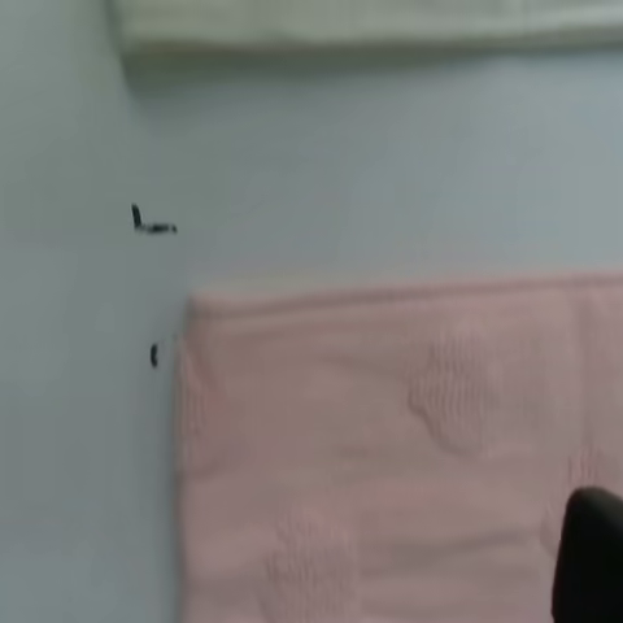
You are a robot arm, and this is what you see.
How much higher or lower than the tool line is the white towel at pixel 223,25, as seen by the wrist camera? 2.6 in up.
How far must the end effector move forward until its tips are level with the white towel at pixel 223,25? 5.1 in.
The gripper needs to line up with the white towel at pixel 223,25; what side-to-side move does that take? 0.2 in to the left.
